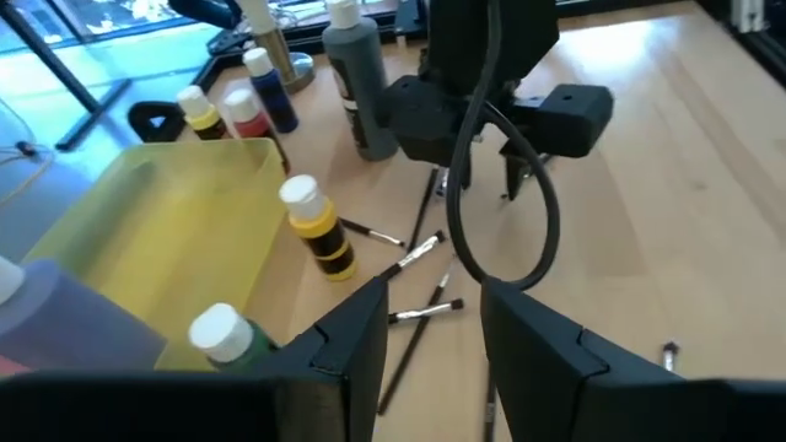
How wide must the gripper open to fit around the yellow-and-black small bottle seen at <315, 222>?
Maybe 3.1 cm.
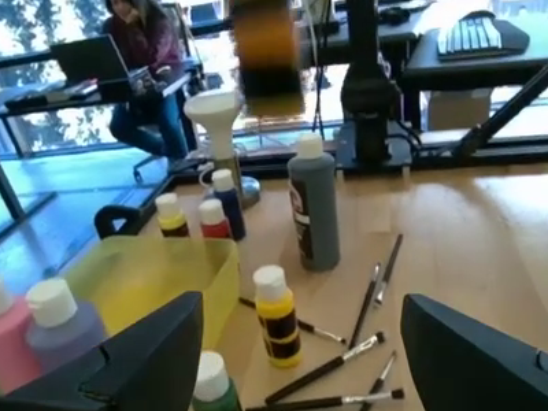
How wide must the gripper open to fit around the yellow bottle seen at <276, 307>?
Maybe 3.1 cm.
